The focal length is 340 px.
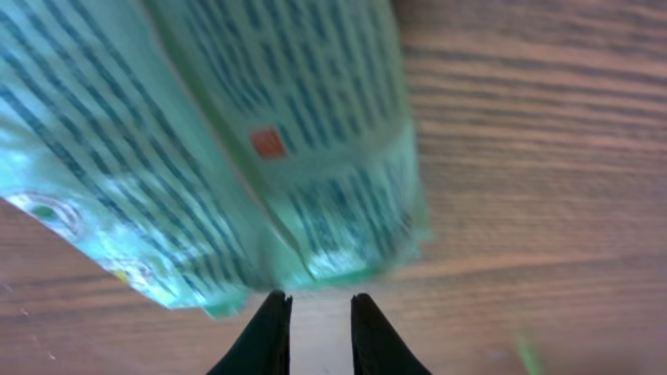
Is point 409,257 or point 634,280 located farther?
point 634,280

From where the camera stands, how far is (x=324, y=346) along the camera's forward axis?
0.169 metres

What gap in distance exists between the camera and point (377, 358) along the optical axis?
6.1cm

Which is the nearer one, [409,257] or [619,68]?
[619,68]

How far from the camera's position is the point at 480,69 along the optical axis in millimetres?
75

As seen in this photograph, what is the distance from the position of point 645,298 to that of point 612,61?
0.140 m

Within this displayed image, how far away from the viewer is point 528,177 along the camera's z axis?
99 millimetres

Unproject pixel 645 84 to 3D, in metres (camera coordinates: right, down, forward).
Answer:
(0.076, -0.024, 0.080)

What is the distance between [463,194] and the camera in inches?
4.02

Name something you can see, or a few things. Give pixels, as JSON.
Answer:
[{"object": "teal printed packet", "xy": [208, 135]}]

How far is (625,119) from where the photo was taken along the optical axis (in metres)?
0.087

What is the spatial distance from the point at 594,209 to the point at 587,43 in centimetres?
6.3

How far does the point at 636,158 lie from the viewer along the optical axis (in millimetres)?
96

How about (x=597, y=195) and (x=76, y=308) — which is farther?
(x=76, y=308)

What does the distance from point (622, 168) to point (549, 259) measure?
0.045 m

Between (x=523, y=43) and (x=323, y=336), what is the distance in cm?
14.4

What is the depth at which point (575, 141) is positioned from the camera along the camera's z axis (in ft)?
0.298

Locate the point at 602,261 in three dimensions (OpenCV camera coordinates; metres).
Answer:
(0.108, 0.030, 0.132)
